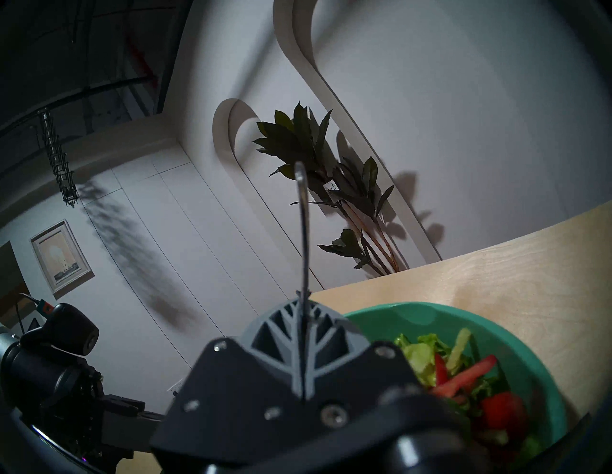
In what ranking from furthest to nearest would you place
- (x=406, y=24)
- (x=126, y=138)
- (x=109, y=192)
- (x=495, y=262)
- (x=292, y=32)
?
(x=126, y=138) → (x=109, y=192) → (x=292, y=32) → (x=406, y=24) → (x=495, y=262)

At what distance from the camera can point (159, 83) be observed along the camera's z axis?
7.287 feet

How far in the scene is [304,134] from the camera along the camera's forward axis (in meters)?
1.258

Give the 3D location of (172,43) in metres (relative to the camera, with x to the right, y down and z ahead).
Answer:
(-1.232, -1.829, 1.820)

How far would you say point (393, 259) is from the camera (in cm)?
142.3

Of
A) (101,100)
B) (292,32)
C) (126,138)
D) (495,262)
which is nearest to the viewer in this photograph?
(495,262)

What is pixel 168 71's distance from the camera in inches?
82.06

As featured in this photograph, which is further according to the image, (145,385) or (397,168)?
(145,385)

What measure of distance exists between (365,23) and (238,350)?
1.641 meters

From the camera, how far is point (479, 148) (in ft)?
3.508

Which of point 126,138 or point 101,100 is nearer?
point 126,138

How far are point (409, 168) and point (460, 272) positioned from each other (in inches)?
49.46

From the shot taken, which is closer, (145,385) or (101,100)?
(145,385)

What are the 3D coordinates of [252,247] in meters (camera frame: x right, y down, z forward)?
(-0.576, 0.124, 2.642)

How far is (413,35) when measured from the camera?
99.4cm

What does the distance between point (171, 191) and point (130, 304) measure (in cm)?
118.3

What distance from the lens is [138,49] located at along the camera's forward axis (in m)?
2.611

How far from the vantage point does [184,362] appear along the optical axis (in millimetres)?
1927

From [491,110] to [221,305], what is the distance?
252.2 centimetres

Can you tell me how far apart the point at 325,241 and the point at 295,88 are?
125.3 centimetres

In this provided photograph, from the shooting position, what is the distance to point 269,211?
7.982 feet

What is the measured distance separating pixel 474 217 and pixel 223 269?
219.6 centimetres

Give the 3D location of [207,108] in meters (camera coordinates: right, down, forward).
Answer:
(-0.877, -1.185, 2.008)
